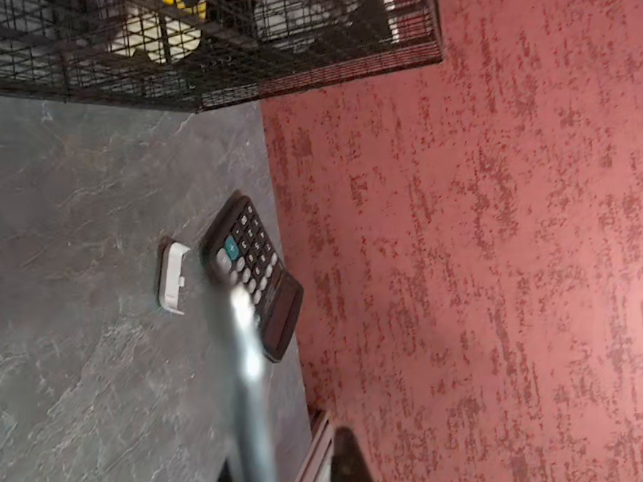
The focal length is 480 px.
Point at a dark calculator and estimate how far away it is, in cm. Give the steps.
Location: (243, 261)
Edges: (217, 217), (290, 339)
Size in pixels = √((290 − 217)² + (339 − 217)²) = 142 px
Actual size ≈ 15.5 cm
Distance = focal length × actual size ÷ size in pixels = 480 × 15.5 ÷ 142 = 52.4 cm
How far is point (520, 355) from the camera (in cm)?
64.6
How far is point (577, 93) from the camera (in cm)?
59.2
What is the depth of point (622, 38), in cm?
57.0
